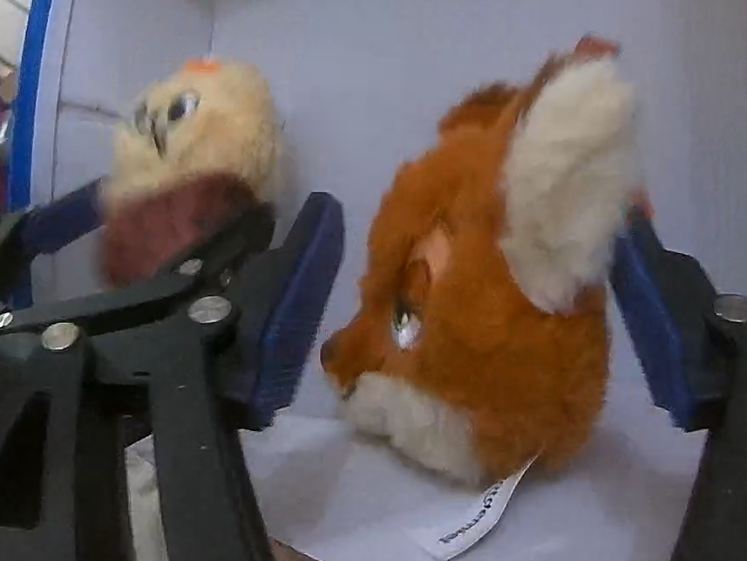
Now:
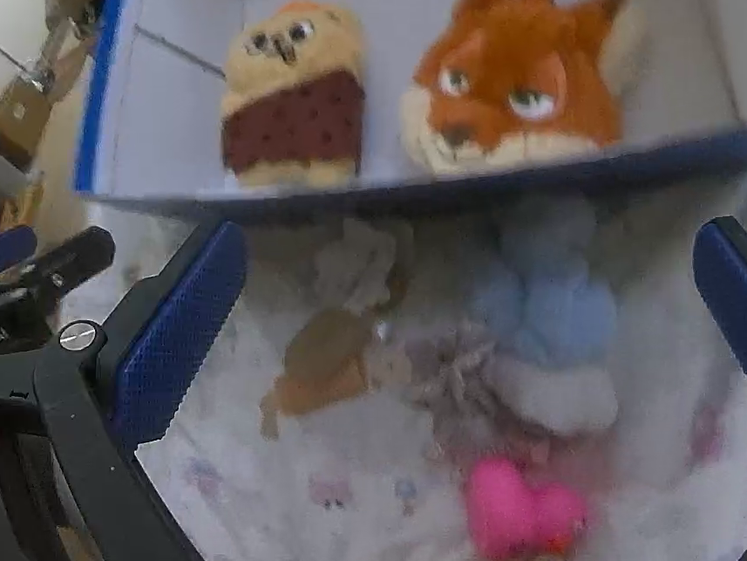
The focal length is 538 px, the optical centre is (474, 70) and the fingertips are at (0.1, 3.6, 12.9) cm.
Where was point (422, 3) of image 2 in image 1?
[430, 61]
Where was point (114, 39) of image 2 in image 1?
[34, 95]
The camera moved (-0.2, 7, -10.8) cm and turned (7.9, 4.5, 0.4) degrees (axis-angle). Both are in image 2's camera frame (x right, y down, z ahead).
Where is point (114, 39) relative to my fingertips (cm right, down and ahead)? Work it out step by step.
Same point in image 1: (34, 95)
Lens distortion: too large to triangulate
Estimated depth: about 27.2 cm
Right of the camera: about -21.8 cm
Down from the camera: about -1.9 cm
Offset = (right, down, depth) - fingertips = (-21.8, -1.9, 27.2) - (0.1, 3.6, 12.9) = (-21.9, -5.5, 14.3) cm
Between the fingers? no
